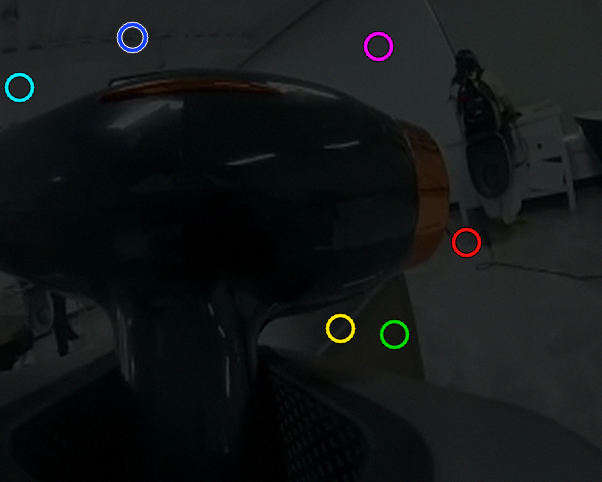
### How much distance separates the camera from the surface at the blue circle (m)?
roughly 2.41 m

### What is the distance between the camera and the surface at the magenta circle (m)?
roughly 3.12 m

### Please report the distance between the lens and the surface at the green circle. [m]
roughly 0.85 m

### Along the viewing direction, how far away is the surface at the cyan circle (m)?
roughly 2.06 m

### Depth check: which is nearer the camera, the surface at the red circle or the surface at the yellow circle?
the surface at the yellow circle

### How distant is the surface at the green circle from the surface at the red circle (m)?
roughly 2.05 m

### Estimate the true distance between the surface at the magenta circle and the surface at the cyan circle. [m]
roughly 3.93 m

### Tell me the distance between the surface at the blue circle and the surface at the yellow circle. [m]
roughly 3.30 m

